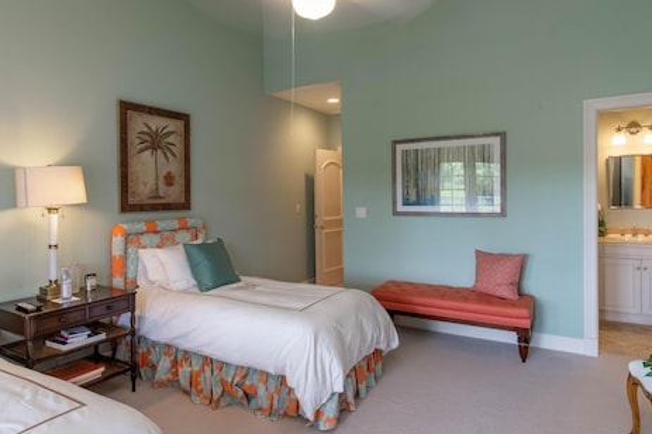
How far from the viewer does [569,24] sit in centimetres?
360

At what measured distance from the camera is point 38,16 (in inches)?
120

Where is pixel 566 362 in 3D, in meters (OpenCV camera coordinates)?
(2.00, 1.21, 3.58)

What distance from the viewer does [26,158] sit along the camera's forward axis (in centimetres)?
300

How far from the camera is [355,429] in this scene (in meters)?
2.60

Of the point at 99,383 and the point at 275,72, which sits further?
the point at 275,72

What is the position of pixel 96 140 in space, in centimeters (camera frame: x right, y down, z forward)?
(-192, -64, 345)

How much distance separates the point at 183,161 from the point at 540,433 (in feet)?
12.0

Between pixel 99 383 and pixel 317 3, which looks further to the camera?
pixel 99 383

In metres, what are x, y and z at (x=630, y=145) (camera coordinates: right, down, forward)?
(3.49, -0.82, 4.90)

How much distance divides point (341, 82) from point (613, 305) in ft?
12.7

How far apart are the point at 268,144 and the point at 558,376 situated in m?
3.86

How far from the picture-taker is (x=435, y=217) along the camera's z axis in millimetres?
4345

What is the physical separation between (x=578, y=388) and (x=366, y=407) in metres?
1.58

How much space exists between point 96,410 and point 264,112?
4.23 metres

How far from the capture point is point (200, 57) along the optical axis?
4.35 metres

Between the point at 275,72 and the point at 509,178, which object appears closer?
the point at 509,178

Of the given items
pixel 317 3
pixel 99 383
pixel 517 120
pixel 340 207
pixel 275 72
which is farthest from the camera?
pixel 340 207

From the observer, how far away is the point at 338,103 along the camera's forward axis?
596cm

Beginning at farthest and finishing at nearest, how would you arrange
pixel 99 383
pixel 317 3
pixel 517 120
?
1. pixel 517 120
2. pixel 99 383
3. pixel 317 3

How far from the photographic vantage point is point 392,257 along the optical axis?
462 centimetres

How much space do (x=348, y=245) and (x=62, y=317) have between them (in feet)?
9.71

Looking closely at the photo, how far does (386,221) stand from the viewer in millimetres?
4639
